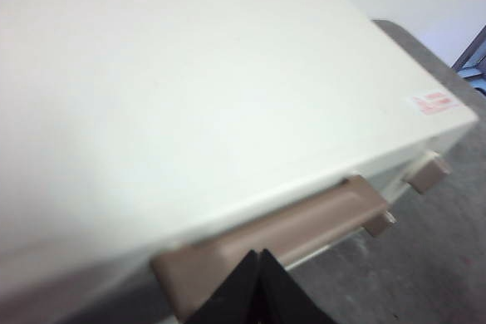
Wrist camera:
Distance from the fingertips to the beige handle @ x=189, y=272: 4.2cm.
